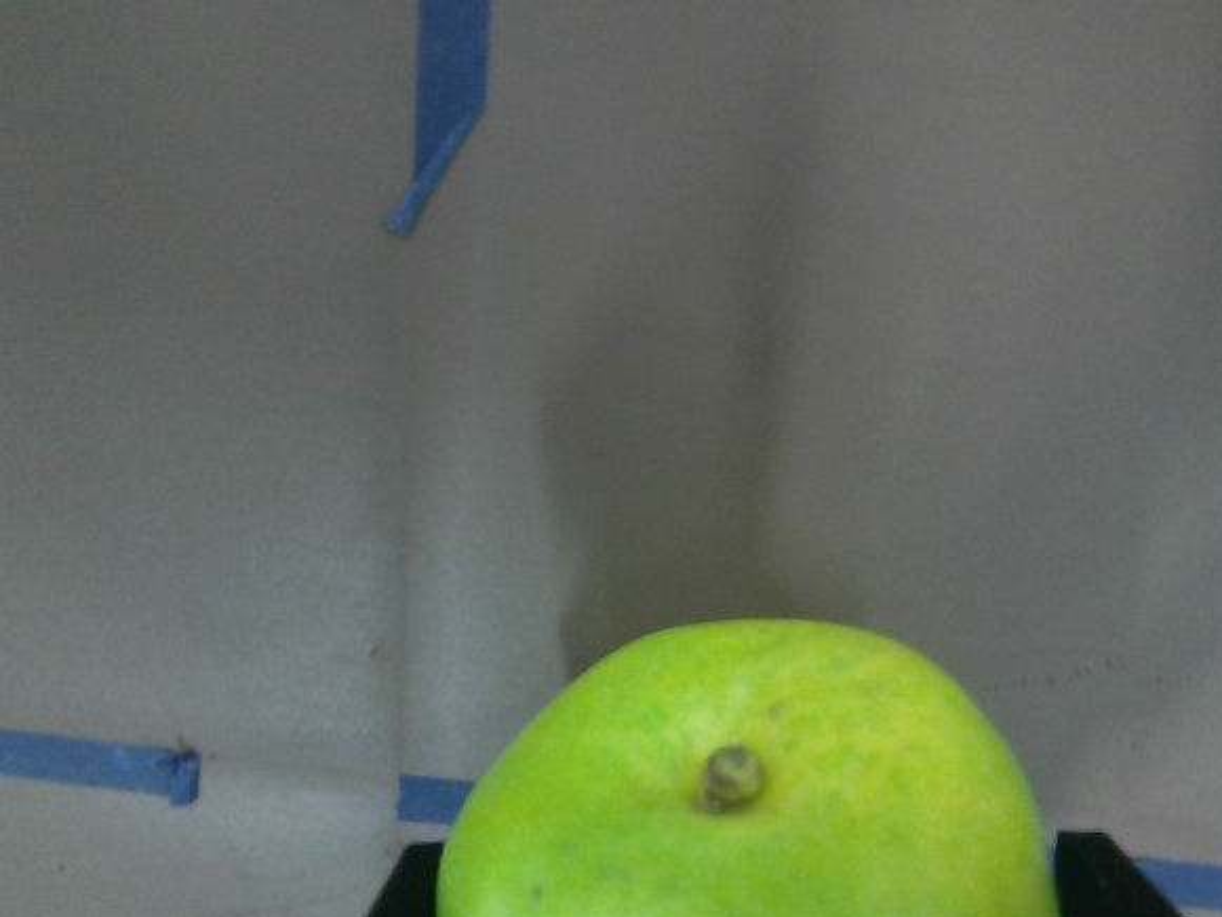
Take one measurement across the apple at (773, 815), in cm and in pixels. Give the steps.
Physical size ≈ 8.2 cm
Edges: (462, 815), (1037, 815)
Size in pixels = 1037 - 462 = 575 px
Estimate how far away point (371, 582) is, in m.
0.163
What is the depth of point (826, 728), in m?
0.132
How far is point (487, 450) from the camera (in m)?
0.155
